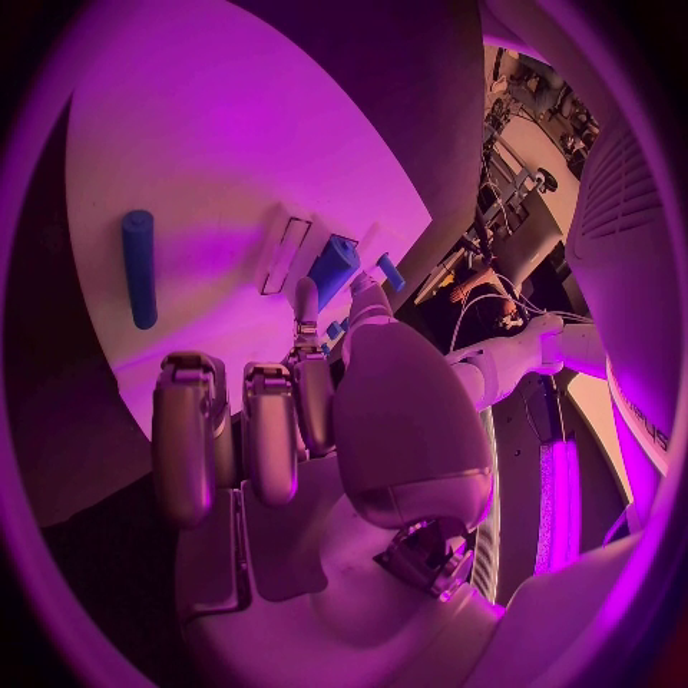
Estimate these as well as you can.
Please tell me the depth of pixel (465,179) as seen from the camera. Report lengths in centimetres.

24.8 centimetres

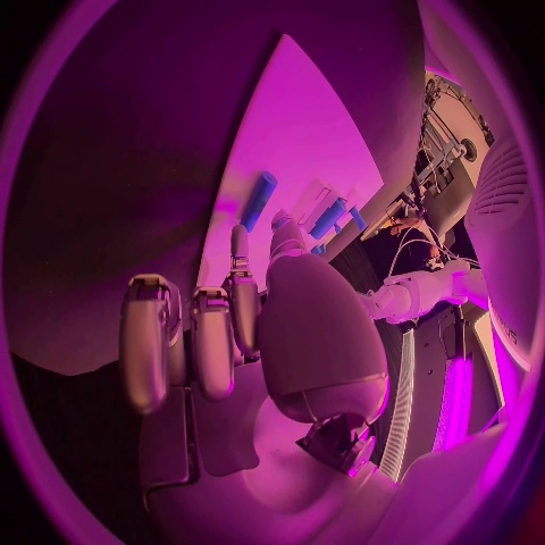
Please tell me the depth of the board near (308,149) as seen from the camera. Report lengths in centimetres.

11.9 centimetres

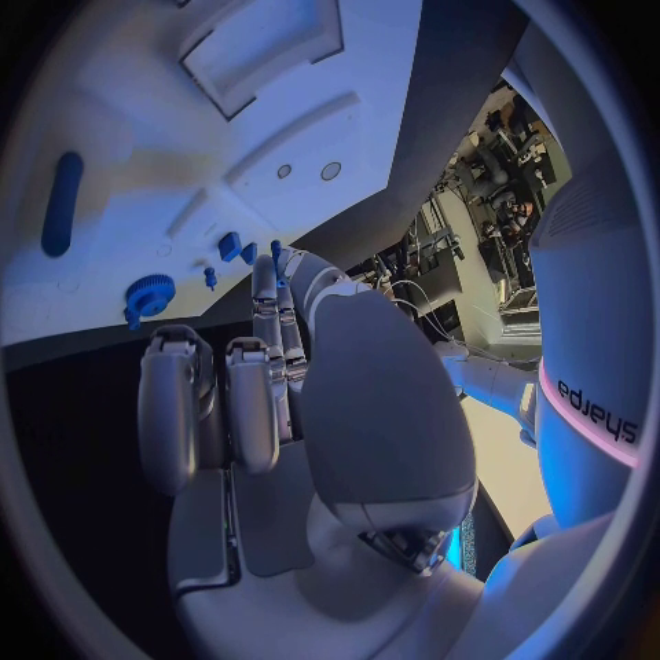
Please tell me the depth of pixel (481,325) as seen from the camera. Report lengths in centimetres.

261.6 centimetres

